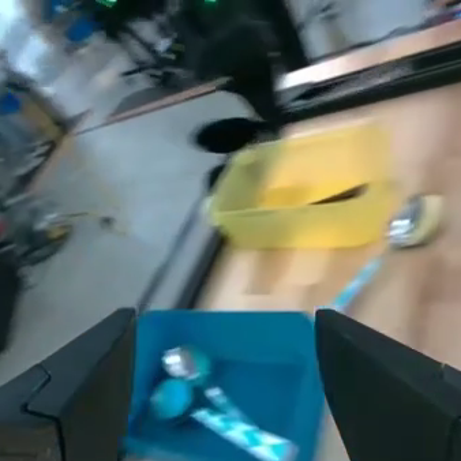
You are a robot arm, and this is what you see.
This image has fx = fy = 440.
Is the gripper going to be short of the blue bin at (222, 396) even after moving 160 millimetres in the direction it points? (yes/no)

Yes

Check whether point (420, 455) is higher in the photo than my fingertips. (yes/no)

No

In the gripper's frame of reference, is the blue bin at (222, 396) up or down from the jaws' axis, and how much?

205 millimetres down

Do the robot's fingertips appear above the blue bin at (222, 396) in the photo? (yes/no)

Yes

